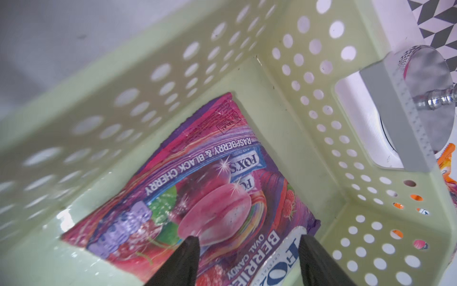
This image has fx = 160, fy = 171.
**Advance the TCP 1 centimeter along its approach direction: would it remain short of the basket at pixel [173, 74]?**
Yes.

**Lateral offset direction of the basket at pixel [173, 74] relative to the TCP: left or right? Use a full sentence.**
Aligning the TCP with the basket at pixel [173, 74] requires a shift to the left.

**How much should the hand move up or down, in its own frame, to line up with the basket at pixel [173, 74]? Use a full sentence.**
In the gripper's frame, the vertical correction needed to align with the basket at pixel [173, 74] is 3.3 inches up.

